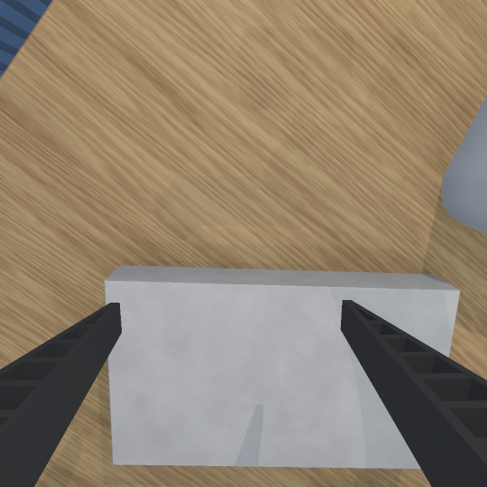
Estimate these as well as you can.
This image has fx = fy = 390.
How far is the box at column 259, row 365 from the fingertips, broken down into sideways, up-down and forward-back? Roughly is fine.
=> Right 0.02 metres, down 0.07 metres and forward 0.08 metres.
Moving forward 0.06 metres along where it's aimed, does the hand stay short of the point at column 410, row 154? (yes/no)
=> Yes.
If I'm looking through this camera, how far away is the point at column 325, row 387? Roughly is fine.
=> 0.27 metres.
